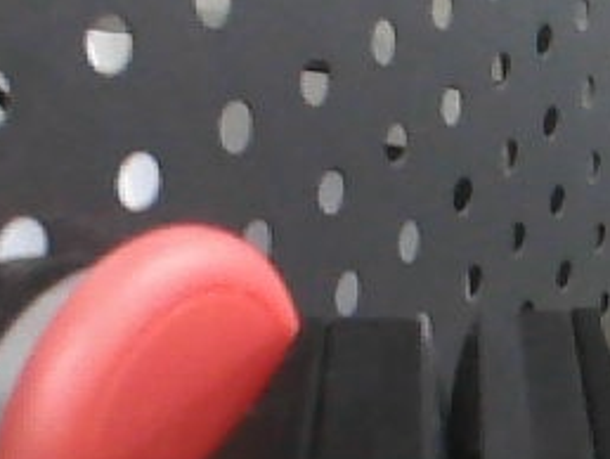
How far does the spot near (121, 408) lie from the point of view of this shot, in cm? Looking through the camera, the spot near (121, 408) is about 12.3 centimetres away.
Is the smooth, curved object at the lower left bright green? No, the curved object at the lower left is red.
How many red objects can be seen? Just one.
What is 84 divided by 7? It's 12.
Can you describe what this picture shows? A close-up of a rounded red object and some black ridged parts in front of a dark panel full of holes.
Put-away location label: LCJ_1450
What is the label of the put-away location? LCJ_1450
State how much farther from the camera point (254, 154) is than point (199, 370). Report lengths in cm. With point (199, 370) set to zero depth, point (254, 154) sits at 2.4 centimetres.
